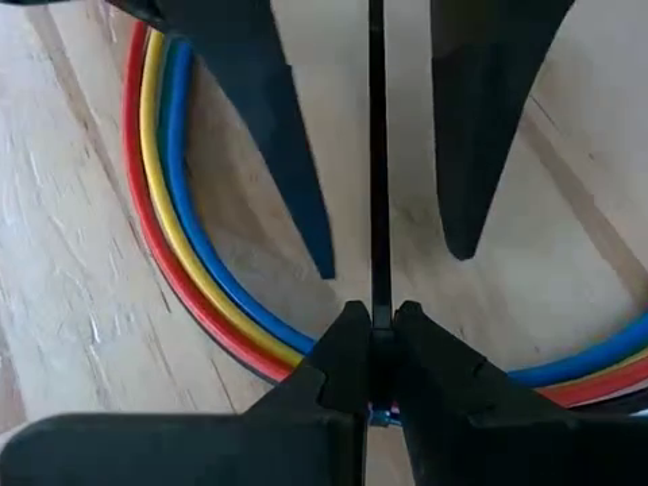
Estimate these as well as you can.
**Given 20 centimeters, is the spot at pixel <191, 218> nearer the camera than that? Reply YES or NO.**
YES

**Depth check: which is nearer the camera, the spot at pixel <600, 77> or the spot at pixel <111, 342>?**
the spot at pixel <111, 342>

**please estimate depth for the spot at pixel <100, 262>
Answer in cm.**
13.0 centimeters

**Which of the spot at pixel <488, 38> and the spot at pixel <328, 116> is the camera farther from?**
the spot at pixel <328, 116>

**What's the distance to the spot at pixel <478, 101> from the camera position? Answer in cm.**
9.4 centimeters

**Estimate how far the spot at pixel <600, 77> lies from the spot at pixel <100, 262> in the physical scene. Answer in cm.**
18.0 centimeters

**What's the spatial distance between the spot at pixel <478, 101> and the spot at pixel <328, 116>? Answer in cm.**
6.4 centimeters

